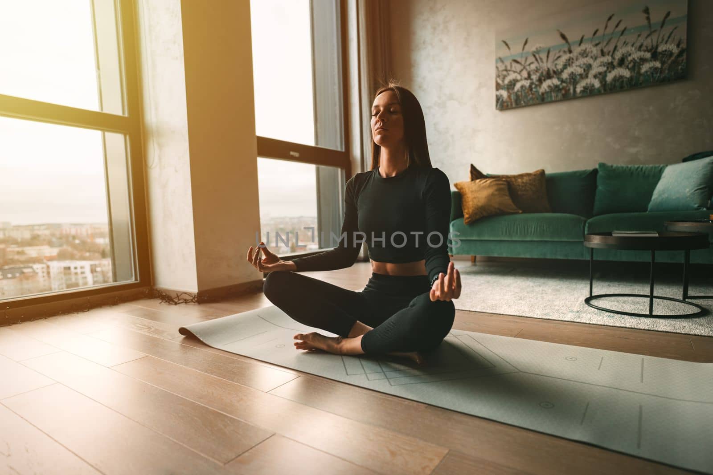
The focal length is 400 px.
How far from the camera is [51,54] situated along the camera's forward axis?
227cm

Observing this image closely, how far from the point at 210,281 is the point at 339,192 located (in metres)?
2.19

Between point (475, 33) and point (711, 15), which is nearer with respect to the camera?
point (711, 15)

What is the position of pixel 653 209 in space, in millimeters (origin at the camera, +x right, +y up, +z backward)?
(2143, 199, -2857)

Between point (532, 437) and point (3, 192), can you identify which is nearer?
point (532, 437)

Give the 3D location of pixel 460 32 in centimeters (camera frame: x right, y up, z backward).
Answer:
(110, 217, -418)

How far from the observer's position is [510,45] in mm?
3912

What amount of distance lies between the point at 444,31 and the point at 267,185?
2.59m

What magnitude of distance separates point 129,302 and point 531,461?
2.47m

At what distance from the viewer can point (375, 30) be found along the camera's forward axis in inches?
175

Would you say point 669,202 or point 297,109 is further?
point 297,109

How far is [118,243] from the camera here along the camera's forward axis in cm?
258

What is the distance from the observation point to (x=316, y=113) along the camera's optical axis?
13.6 feet

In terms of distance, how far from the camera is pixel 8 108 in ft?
6.68

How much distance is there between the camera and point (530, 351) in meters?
1.40

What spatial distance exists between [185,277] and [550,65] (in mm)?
3670

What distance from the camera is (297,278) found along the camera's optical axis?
1.40 metres

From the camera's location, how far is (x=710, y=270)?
292cm

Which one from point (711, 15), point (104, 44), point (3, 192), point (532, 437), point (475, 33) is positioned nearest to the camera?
point (532, 437)

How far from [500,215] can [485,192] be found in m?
0.24

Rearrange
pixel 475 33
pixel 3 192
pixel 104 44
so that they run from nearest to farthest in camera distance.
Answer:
pixel 3 192 → pixel 104 44 → pixel 475 33

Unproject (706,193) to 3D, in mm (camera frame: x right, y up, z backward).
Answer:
(2315, 289, -2619)

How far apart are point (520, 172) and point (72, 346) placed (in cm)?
377
